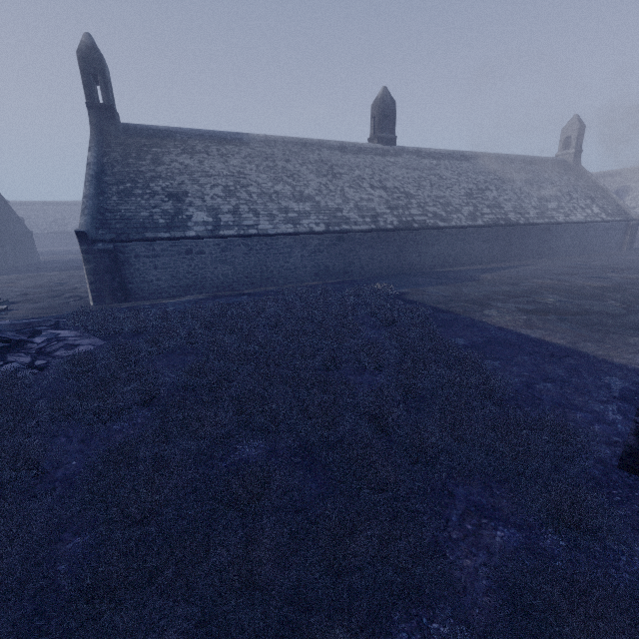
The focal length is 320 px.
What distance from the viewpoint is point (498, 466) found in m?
4.21

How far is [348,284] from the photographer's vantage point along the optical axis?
704 inches

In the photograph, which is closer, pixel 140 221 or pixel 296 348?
pixel 296 348

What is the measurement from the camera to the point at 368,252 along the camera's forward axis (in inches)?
778

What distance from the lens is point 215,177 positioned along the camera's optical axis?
1808 centimetres

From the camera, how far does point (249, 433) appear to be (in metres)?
5.00

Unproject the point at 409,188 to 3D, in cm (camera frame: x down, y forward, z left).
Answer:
(-944, 2297, -650)

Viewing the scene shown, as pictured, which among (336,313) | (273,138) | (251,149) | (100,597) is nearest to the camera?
(100,597)

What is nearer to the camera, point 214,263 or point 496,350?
point 496,350

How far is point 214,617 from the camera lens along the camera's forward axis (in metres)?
2.54

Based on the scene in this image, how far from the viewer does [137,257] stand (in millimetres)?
14930

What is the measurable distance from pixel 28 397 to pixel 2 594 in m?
4.35

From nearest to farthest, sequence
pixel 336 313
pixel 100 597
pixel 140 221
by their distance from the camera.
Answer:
pixel 100 597
pixel 336 313
pixel 140 221

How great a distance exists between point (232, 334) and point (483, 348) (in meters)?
6.86

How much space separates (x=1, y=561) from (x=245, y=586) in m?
2.52

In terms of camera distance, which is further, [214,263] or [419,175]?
[419,175]

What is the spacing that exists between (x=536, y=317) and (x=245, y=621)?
12.0 m

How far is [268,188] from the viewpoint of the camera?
1877 centimetres

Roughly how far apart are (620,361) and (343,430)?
728 centimetres

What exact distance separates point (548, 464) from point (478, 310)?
8.93 metres

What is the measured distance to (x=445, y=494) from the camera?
3.96 meters

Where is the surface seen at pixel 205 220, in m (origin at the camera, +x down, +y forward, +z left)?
(-5.04, 16.22, 5.80)

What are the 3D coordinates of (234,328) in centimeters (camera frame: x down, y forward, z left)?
(27, 913, 244)
